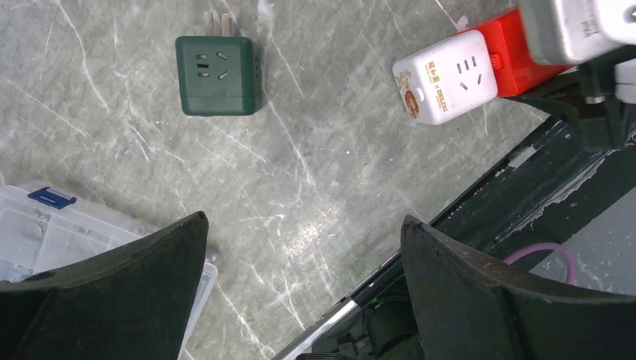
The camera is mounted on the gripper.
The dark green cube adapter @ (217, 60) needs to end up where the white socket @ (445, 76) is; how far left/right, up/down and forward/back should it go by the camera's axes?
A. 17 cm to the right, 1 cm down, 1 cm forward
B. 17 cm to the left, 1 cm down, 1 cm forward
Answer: A.
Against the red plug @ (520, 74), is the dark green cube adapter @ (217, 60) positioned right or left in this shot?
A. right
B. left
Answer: B.
